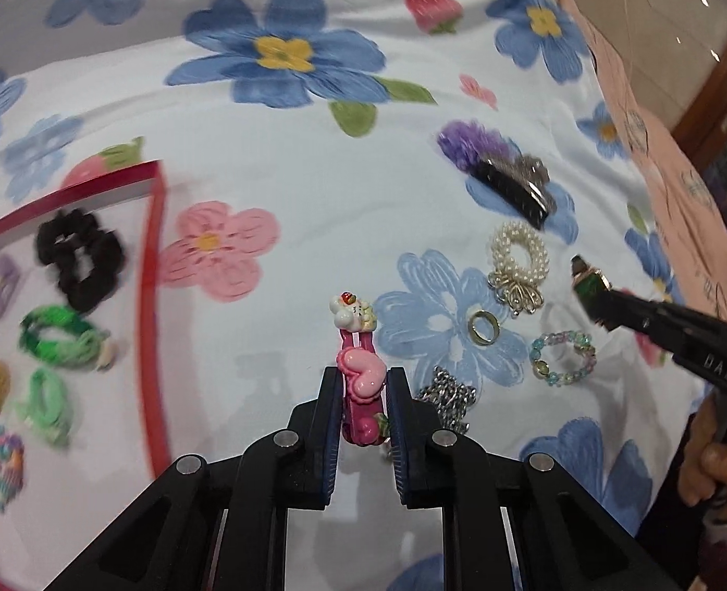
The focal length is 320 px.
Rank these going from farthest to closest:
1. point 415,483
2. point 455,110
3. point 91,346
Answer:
point 455,110
point 91,346
point 415,483

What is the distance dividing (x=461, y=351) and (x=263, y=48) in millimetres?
397

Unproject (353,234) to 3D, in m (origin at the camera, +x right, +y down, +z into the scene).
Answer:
(-0.007, -0.040, 0.211)

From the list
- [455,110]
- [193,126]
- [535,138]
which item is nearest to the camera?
[193,126]

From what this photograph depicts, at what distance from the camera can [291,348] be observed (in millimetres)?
165

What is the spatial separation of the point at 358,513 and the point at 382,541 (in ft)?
0.064

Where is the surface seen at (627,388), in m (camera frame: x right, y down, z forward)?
(0.221, 0.078, 0.194)

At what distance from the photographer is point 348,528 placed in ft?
0.403

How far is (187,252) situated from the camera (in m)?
0.178

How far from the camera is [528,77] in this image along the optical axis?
0.433m

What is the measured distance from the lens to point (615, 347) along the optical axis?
21.5 centimetres

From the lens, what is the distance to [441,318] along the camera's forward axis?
0.196m

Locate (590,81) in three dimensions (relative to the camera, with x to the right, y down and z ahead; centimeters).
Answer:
(44.4, -42.0, 40.5)

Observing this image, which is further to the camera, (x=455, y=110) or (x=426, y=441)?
(x=455, y=110)

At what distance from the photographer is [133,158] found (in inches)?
7.55

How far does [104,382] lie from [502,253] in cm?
28.3

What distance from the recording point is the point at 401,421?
87 mm

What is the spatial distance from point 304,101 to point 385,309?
23.2 cm

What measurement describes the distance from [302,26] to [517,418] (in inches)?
19.64

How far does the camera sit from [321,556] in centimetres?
11.2

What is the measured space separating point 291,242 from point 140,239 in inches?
4.12

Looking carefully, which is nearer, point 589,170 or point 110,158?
point 110,158

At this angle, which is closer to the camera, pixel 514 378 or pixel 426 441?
pixel 426 441
